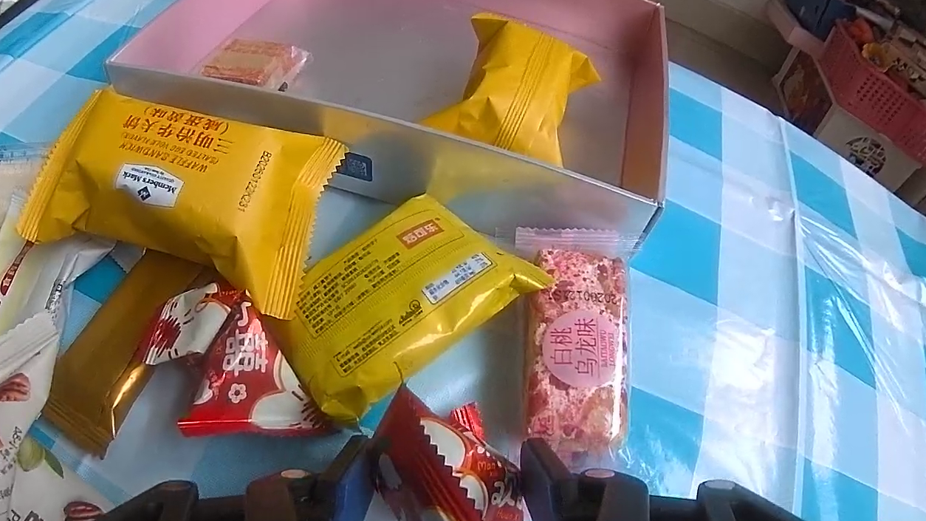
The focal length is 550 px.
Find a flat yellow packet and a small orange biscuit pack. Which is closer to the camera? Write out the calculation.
Flat yellow packet: pixel (399, 294), depth ~ 17.1 cm
Small orange biscuit pack: pixel (249, 61), depth ~ 23.2 cm
Comparison: 17.1 < 23.2
Closer: flat yellow packet
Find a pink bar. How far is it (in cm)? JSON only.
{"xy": [572, 338], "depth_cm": 17.5}
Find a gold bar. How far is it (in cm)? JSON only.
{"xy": [112, 338], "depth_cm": 17.0}
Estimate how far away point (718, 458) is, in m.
0.19
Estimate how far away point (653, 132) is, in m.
0.22
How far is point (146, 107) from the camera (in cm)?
16.4
